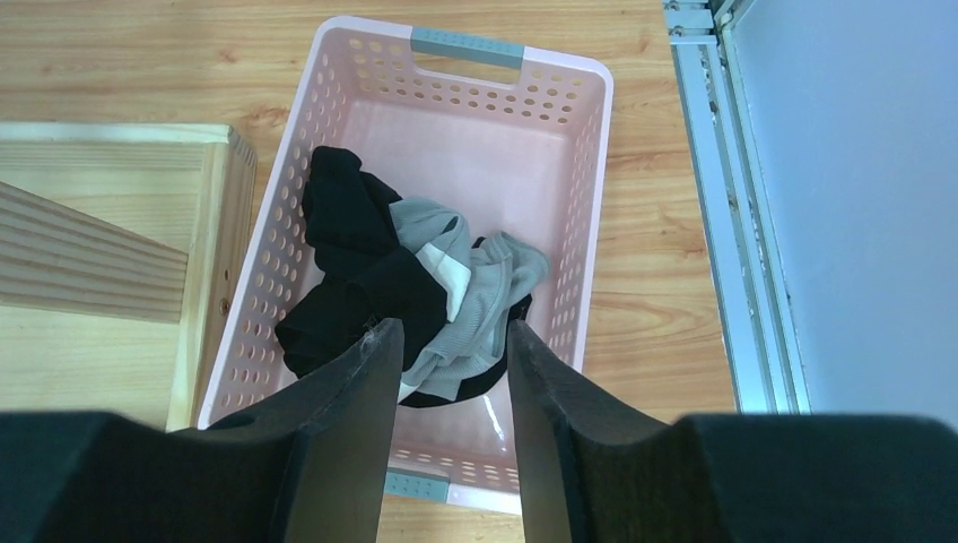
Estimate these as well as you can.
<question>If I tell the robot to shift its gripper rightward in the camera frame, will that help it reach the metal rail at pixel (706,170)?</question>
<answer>Yes.</answer>
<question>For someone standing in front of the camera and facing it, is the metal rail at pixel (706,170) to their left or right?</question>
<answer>Left.</answer>
